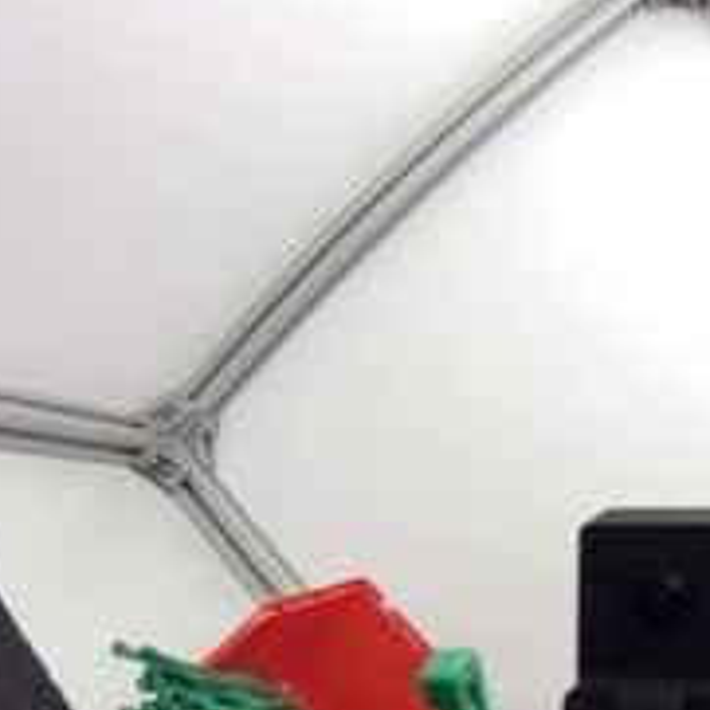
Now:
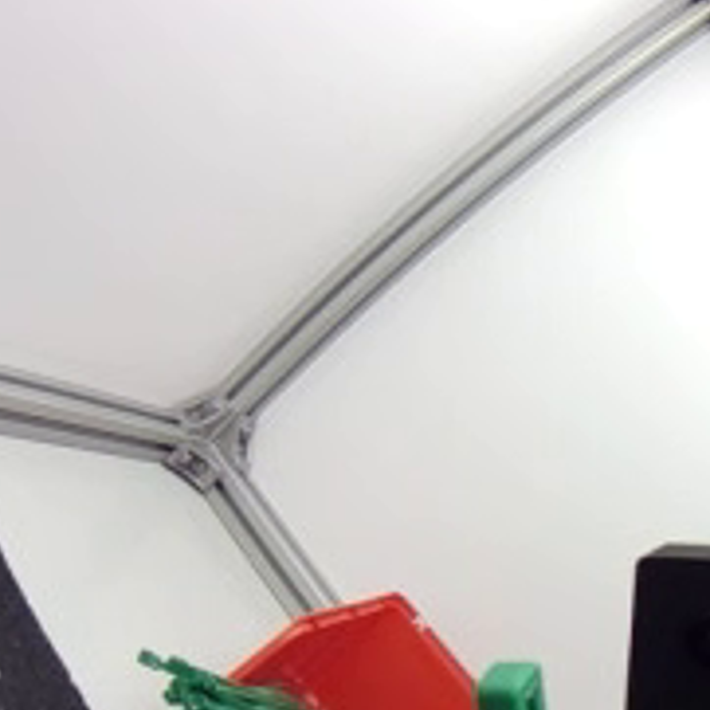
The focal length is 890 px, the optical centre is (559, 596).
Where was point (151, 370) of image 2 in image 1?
[115, 377]
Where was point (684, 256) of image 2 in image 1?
[627, 233]
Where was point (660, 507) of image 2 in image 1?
[606, 482]
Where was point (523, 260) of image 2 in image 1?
[471, 246]
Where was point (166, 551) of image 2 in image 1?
[138, 550]
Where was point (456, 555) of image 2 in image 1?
[414, 542]
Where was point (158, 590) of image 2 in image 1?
[130, 586]
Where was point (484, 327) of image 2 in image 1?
[436, 314]
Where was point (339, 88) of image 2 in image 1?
[280, 90]
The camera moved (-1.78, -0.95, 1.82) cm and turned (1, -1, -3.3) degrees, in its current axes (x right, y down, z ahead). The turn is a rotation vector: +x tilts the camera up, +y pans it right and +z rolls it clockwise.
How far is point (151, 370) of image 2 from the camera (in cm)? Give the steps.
Match in image 1: (115, 377)
Lens distortion: too large to triangulate
Depth by eye ≈ 74.3 cm
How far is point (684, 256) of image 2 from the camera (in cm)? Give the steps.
Match in image 1: (627, 233)
Lens distortion: too large to triangulate
Depth by eye ≈ 78.2 cm
